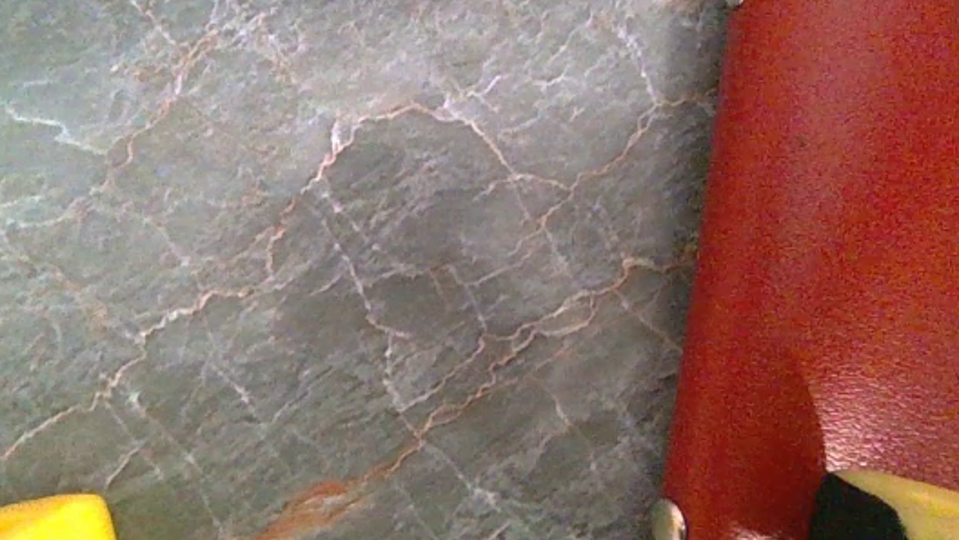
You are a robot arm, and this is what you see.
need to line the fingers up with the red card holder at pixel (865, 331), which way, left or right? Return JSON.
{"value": "right"}
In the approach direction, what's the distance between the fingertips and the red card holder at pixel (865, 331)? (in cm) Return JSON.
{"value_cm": 0.8}
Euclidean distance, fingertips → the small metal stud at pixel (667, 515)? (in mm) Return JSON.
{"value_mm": 28}
